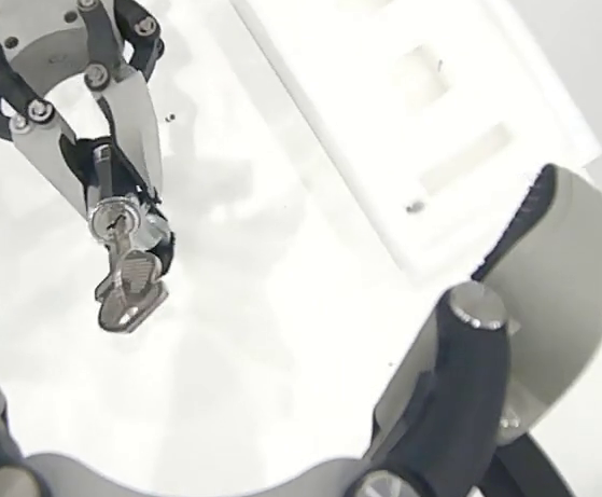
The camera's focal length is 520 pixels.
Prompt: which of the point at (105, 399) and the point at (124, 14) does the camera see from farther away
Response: the point at (105, 399)

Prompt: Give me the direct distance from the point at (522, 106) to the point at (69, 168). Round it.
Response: 17 inches

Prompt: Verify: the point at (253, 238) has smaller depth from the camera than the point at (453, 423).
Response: no

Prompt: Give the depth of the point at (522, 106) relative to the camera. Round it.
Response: 19 inches

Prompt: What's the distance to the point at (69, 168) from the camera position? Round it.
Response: 8 inches

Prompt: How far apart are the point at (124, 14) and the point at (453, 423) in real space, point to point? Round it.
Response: 8 inches

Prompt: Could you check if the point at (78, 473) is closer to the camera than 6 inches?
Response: yes

